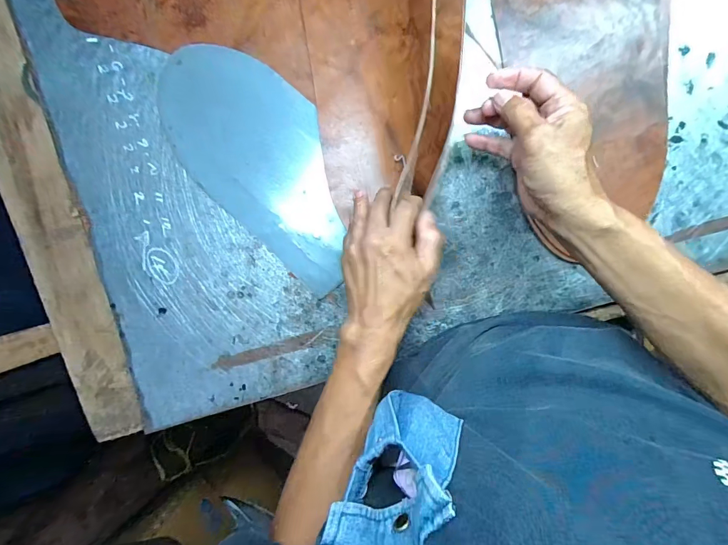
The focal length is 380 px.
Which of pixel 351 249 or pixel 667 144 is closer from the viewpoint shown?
pixel 351 249

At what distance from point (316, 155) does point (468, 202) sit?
179mm

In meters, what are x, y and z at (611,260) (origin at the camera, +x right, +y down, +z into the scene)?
(0.195, -0.010, 0.297)

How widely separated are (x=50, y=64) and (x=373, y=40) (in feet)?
1.196

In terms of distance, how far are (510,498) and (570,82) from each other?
40.3 cm

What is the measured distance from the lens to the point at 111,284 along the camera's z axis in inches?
17.48

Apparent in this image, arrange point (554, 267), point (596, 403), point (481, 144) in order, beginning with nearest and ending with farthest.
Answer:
point (596, 403) → point (481, 144) → point (554, 267)

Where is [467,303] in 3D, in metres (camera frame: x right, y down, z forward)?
(0.117, 0.035, 0.428)

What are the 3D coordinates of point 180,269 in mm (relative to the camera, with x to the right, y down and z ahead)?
(-216, -3, 445)

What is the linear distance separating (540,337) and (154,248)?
1.376ft

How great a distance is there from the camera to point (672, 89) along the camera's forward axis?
15.58 inches

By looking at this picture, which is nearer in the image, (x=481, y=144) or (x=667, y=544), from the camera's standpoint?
(x=667, y=544)

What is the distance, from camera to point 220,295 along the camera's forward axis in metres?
0.445

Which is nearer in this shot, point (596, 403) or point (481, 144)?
point (596, 403)

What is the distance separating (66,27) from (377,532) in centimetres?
58.7

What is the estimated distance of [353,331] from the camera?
13.51 inches

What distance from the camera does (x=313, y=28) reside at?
40.9 centimetres

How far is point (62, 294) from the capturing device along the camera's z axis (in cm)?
44.5

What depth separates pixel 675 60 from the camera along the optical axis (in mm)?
394

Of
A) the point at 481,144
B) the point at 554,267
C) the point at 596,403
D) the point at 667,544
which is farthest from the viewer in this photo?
the point at 554,267

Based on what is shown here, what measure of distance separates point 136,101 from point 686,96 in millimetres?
598

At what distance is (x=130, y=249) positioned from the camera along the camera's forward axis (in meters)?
0.441

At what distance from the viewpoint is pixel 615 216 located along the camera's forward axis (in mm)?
288
